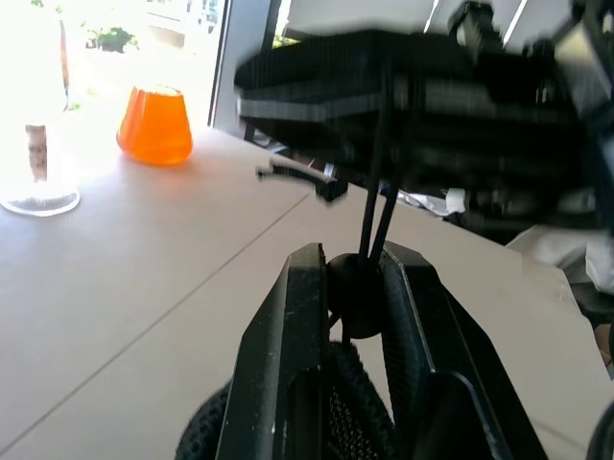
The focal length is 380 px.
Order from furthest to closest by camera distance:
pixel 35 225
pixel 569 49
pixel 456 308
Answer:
pixel 35 225 > pixel 569 49 > pixel 456 308

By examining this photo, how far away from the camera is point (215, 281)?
34.4cm

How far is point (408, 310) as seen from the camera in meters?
0.069

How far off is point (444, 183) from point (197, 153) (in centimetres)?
53.5

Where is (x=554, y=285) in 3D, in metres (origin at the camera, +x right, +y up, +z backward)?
(0.387, -0.085, -0.581)

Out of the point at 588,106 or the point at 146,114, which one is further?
the point at 146,114

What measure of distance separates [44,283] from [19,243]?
59 millimetres

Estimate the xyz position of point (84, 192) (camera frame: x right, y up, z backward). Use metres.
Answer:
(-0.242, 0.043, -0.410)

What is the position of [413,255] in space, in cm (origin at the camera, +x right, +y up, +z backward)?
(2.6, -0.6, -9.3)

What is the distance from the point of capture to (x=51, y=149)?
1.525 feet

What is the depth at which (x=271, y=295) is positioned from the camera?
78 millimetres

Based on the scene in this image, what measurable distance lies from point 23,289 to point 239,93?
0.282 metres

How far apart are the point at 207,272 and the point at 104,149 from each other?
281 millimetres

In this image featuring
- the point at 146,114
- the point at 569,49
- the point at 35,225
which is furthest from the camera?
the point at 146,114

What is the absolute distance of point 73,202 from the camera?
0.385 m

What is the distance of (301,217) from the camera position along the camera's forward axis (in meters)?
0.490

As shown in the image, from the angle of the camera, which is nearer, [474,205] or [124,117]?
[474,205]

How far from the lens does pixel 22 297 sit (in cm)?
27.2

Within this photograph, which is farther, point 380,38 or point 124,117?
point 124,117

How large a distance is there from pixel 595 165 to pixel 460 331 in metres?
0.061

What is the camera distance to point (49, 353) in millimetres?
242

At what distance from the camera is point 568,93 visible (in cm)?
9.6

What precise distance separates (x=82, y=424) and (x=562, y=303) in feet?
1.881
